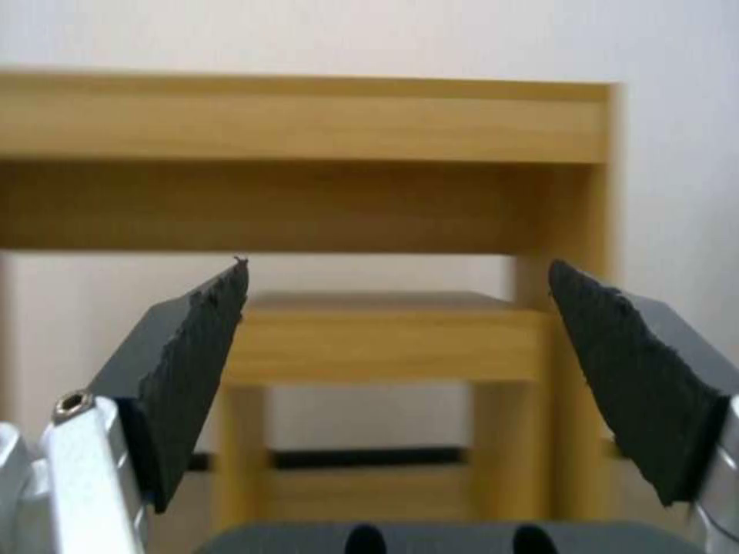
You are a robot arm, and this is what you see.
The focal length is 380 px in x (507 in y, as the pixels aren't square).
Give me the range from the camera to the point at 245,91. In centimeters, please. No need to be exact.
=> 56
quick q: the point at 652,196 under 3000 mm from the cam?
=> Yes
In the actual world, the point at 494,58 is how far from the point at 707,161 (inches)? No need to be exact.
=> 32
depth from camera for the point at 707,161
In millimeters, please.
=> 1306
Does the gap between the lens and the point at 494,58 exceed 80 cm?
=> Yes
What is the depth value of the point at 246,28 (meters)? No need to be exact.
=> 1.22
